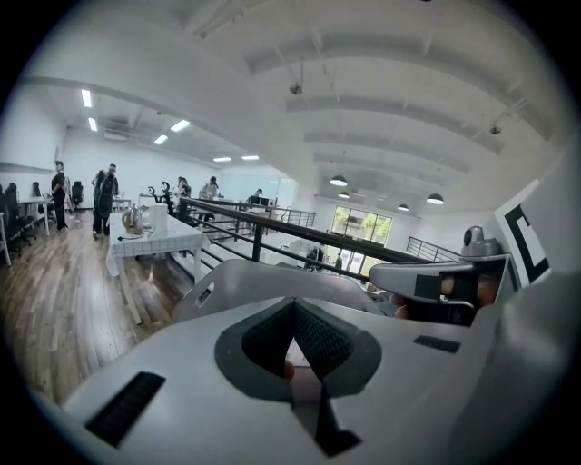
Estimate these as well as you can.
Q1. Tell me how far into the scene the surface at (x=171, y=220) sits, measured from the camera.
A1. 52.1 inches.

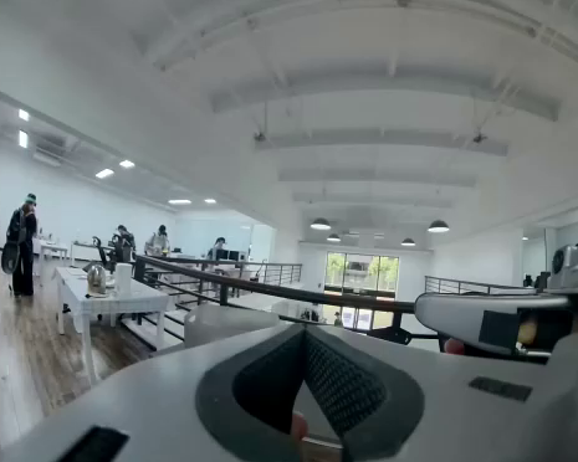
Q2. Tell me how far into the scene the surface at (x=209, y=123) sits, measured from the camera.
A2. 113.3 inches.

